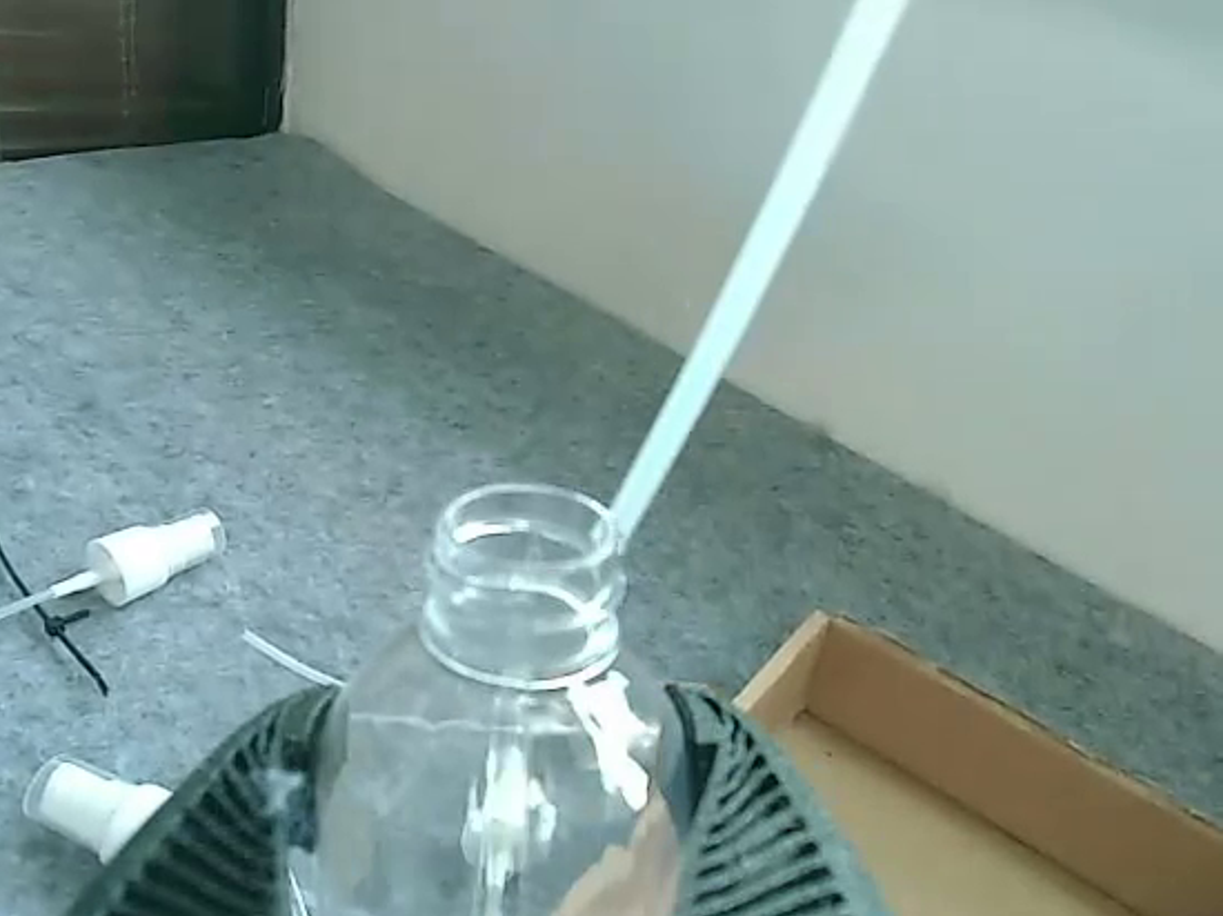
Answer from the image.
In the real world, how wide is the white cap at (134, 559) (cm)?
1.8 centimetres.

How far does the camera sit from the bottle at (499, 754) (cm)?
10.3 centimetres.

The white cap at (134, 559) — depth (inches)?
12.7 inches.

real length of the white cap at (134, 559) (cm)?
4.4 centimetres.

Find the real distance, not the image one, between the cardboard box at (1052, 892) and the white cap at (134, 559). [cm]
30.2 centimetres.

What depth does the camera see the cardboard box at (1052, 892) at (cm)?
30.1 centimetres.

